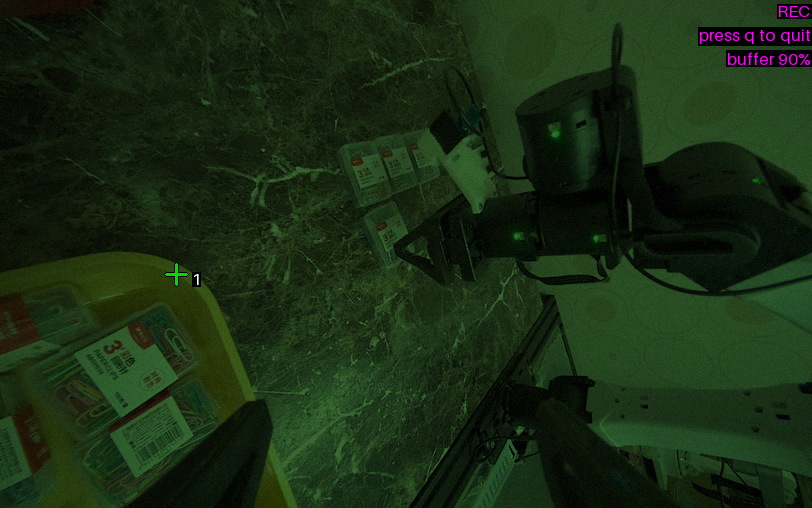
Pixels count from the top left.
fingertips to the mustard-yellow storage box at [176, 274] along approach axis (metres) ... 0.088
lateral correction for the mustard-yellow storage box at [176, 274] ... left
